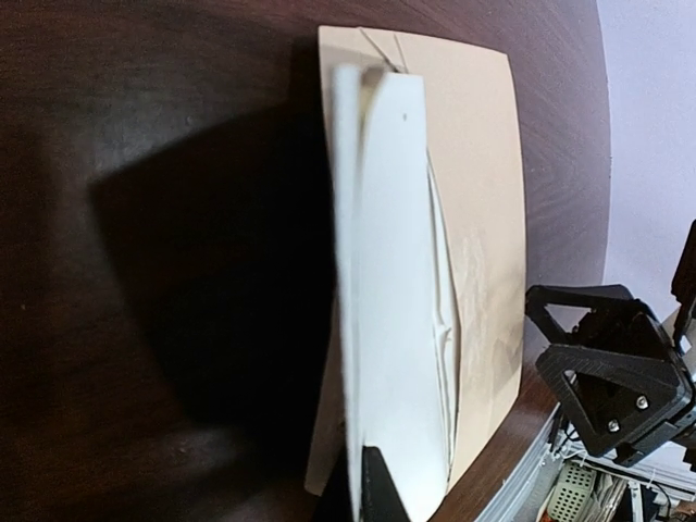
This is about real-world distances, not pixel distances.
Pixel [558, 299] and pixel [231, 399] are one hundred ninety-three millimetres apart.
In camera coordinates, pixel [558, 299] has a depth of one hundred ninety-eight millimetres.
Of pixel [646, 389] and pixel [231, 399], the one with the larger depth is pixel [646, 389].
